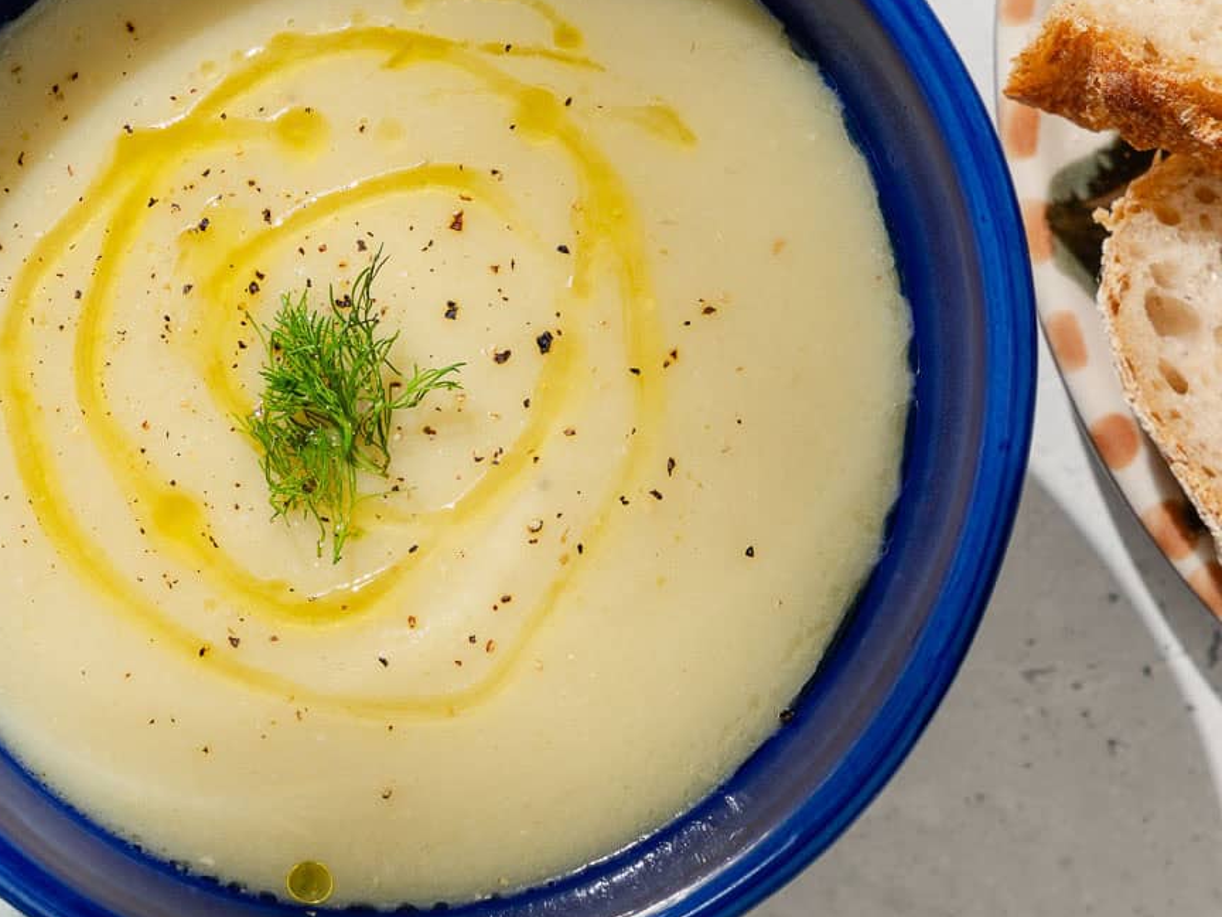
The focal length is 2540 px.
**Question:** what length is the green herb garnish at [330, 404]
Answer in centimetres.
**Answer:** 3.7 cm

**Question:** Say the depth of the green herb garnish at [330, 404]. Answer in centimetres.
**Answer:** 30.0 cm

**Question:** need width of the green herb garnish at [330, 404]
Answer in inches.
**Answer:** 0.9 in

